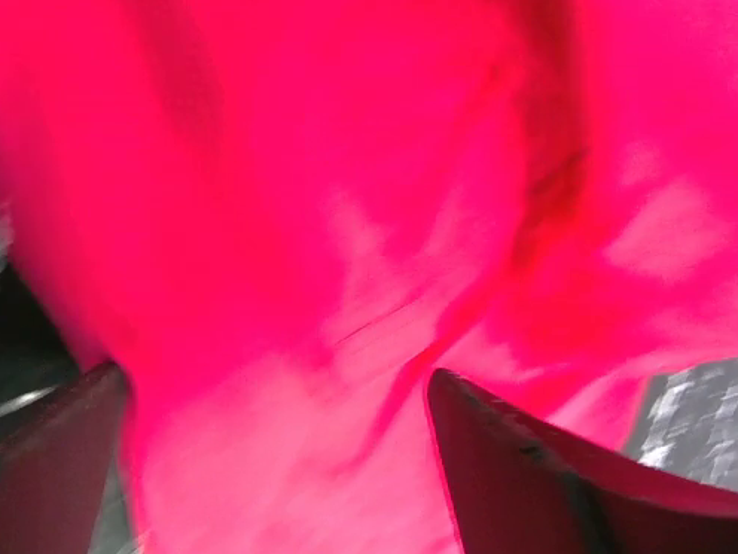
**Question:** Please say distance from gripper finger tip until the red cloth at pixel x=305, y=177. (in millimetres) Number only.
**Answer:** 55

